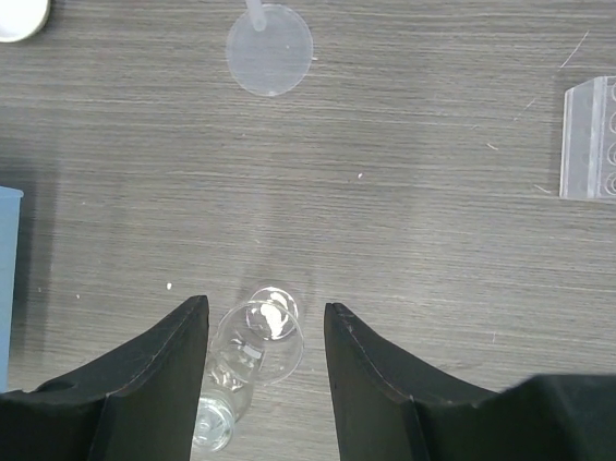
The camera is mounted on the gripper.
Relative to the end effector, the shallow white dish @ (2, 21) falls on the left.
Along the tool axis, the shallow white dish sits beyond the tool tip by 255 mm.
